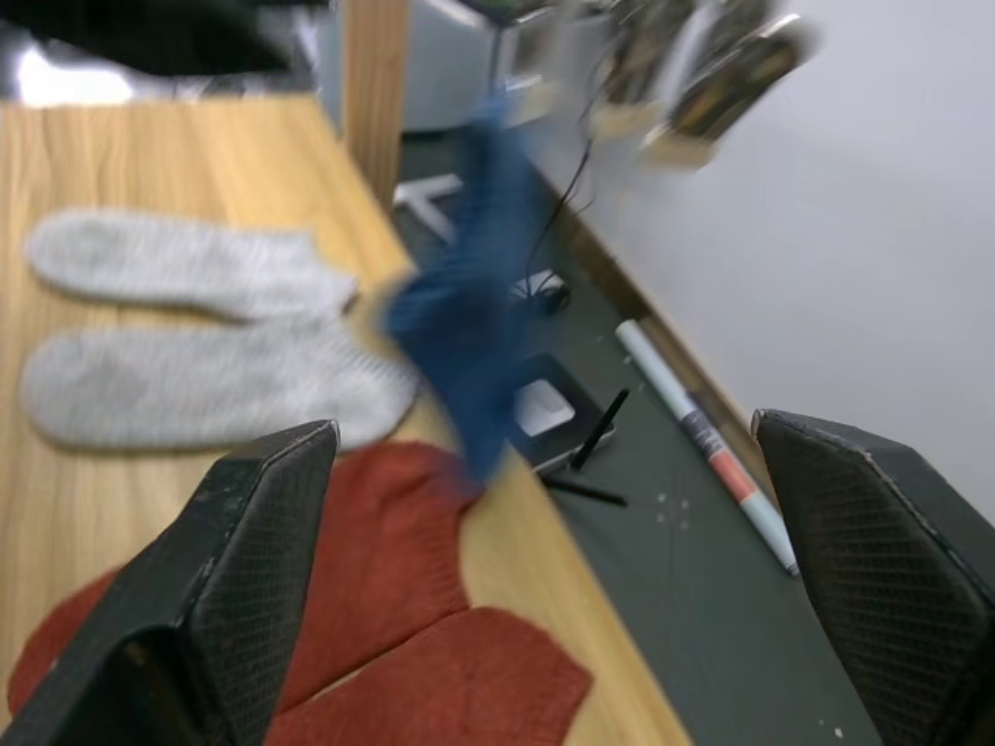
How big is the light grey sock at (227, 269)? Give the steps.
True size ~ 18.6 cm
Opposite edges: (26, 246), (357, 285)
Size in pixels = sqrt((357 - 26)**2 + (285 - 246)**2) = 333 px
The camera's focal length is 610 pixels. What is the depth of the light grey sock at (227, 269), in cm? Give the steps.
Depth = focal length * true size / size in pixels = 610 * 18.6 / 333 = 34.1 cm
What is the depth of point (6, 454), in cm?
25.9
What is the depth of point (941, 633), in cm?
6.2
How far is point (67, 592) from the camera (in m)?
0.23
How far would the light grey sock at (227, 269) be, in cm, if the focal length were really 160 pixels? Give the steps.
Depth = focal length * true size / size in pixels = 160 * 18.6 / 333 = 8.9 cm
